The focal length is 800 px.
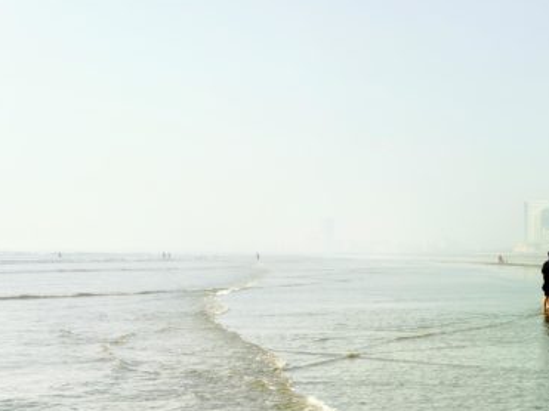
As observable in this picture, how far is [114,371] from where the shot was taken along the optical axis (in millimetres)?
13139

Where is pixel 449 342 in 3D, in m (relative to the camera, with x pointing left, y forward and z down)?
(-3.69, 16.49, 2.93)

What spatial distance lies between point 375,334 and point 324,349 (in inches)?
113

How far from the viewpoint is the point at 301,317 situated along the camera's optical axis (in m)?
23.6

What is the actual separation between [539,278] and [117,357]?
47.7m

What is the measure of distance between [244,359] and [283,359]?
66 centimetres

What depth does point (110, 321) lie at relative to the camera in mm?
22877

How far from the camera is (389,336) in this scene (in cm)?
1769

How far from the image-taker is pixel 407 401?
9.71 meters

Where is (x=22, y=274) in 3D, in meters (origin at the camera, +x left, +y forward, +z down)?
(17.89, 62.76, 5.28)

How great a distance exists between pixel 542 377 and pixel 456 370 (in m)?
1.48

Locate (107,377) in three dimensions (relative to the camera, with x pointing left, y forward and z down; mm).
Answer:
(2444, 12525, 2623)

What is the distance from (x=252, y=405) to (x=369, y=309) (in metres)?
16.8

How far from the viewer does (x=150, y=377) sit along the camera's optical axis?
491 inches

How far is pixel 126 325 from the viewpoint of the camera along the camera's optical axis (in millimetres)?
21539

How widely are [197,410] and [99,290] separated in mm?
30650

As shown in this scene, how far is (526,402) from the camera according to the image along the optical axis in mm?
9328

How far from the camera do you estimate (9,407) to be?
10.3m
